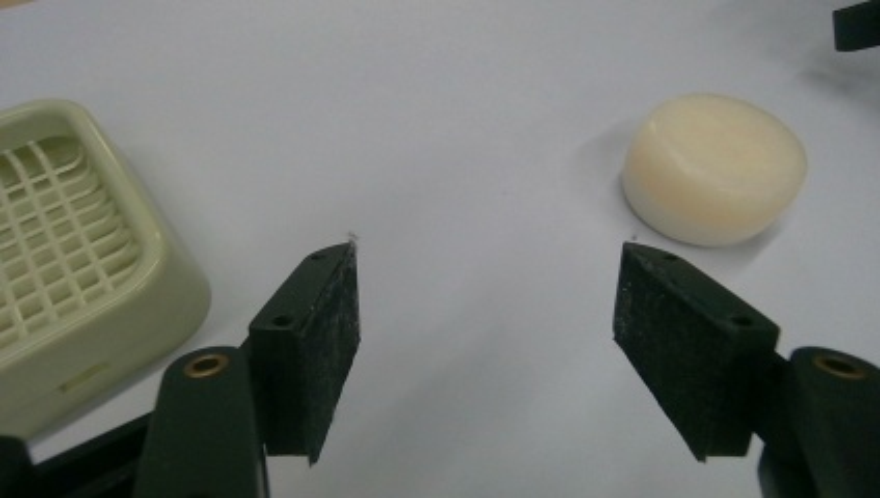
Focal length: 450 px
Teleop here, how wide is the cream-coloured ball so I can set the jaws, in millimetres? 60
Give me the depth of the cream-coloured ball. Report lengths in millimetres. 173
